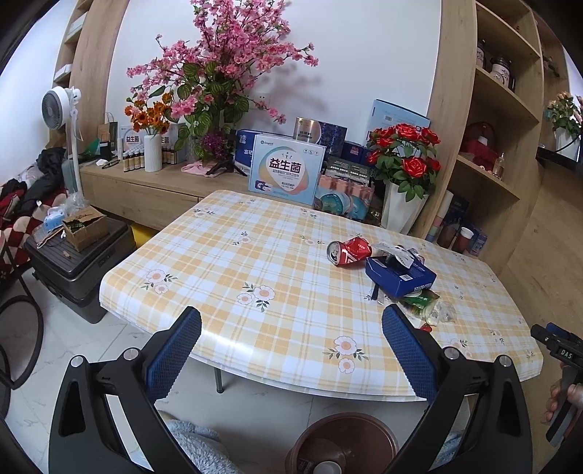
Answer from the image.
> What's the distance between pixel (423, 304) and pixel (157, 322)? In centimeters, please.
50.3 cm.
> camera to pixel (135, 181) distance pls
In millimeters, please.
873 mm.
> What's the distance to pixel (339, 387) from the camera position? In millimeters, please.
279 mm.
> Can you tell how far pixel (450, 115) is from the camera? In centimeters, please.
58.6 cm.
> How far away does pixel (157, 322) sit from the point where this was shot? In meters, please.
0.309 m.
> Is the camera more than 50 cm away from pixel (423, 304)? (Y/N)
N.
